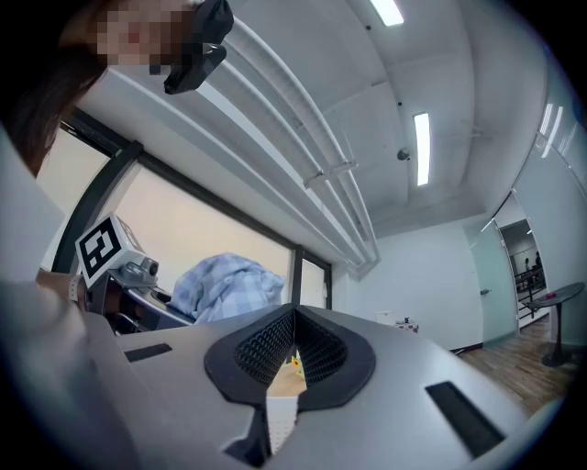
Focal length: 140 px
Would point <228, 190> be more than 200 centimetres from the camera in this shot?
No.
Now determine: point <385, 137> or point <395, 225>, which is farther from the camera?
Point <395, 225>.
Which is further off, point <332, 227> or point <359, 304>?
Point <359, 304>.
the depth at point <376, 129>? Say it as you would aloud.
One hundred fifty-five centimetres.
